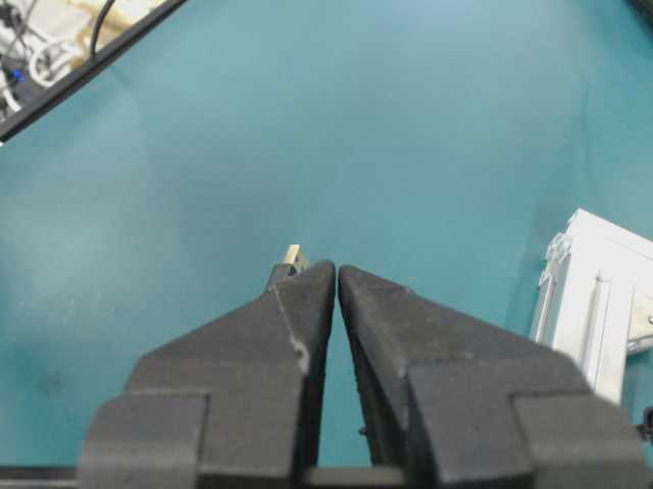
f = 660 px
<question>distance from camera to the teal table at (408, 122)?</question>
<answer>36.3 centimetres.</answer>
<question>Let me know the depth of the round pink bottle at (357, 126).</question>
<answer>Not visible.</answer>
